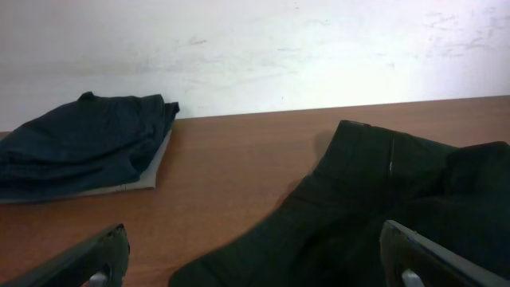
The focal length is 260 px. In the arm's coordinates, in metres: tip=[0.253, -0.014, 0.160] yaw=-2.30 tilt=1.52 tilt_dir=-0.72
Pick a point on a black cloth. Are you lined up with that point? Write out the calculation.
Black cloth: pixel (374, 198)
Going straight down, the gripper lands: below the image
Error right in the image ≈ 0.160 m
Error up in the image ≈ 0.210 m
Image right, in the arm's axes = (cos(yaw), sin(yaw)) = (cos(-2.30), sin(-2.30)) = (-0.666, -0.746)
Image up, in the arm's axes = (-sin(yaw), cos(yaw)) = (0.746, -0.666)
Move = error right × image right + error up × image up = 0.160 × (-0.666, -0.746) + 0.210 × (0.746, -0.666) = (0.050, -0.259) m
Target = tip + move = (0.253, -0.014) + (0.050, -0.259) = (0.303, -0.273) m
Distance to move = √(0.050² + (-0.259)²) = 0.264 m
Lined up (within 0.02 m)? 0.264 ≥ 0.02, so no
